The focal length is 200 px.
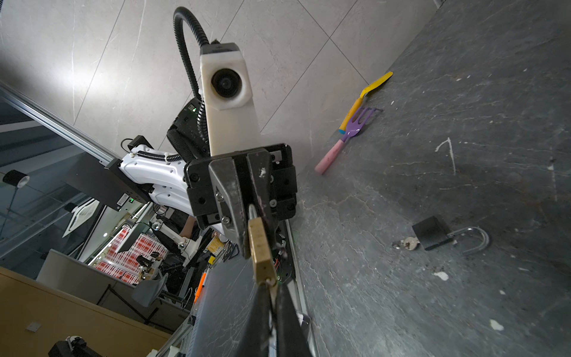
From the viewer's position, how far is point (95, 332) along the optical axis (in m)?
1.757

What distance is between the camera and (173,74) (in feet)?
2.072

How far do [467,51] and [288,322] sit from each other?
0.531 metres

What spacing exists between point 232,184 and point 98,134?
0.800m

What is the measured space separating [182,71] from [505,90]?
0.730 meters

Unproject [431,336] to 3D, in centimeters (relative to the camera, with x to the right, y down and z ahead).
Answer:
(15.8, 14.7, 19.9)

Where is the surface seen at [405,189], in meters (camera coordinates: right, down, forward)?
(0.208, 0.016, 0.315)

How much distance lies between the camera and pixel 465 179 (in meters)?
0.252

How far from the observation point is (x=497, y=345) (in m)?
0.165

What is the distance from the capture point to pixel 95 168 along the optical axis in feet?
2.630

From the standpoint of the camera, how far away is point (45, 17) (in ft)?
1.837

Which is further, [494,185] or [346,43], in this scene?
[346,43]

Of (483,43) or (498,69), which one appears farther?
(483,43)

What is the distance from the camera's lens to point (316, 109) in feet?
2.289

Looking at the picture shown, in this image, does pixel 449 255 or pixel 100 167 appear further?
pixel 100 167

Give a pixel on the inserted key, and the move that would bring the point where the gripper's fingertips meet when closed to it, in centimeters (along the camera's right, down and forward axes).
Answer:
(271,282), offset (0.0, -0.7, -0.5)

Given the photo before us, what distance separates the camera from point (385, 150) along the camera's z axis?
0.401 m

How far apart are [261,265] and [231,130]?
0.108 meters
